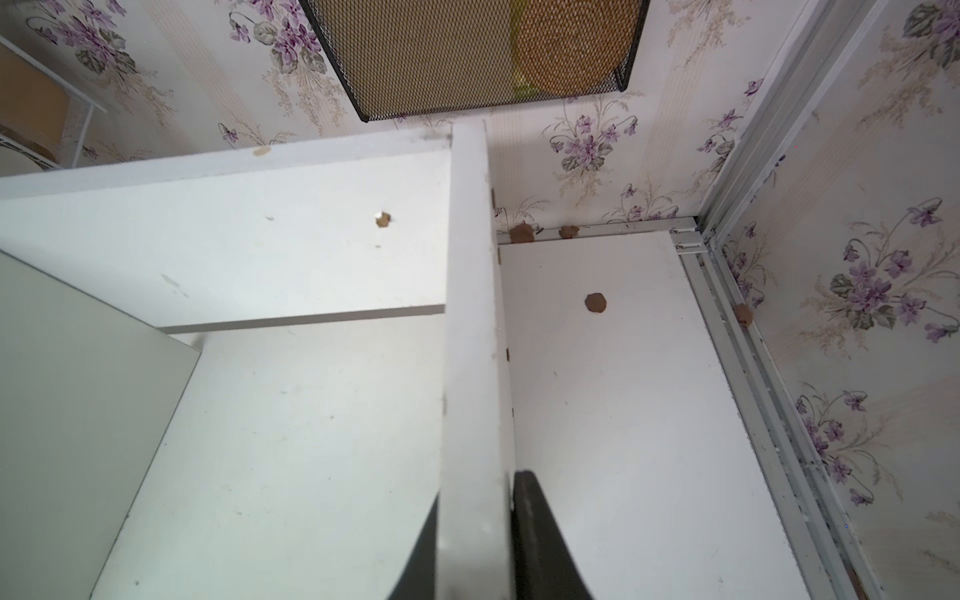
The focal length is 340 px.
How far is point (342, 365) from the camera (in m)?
0.185
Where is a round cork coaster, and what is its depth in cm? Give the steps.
Location: (575, 36)
Opposite edges: (517, 48), (629, 48)
Size in pixels = 629 − 517 = 112 px
Actual size ≈ 9.7 cm
Depth = focal length × actual size ÷ size in pixels = 340 × 9.7 ÷ 112 = 29.4 cm
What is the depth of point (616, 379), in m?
0.425
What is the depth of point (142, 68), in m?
0.394
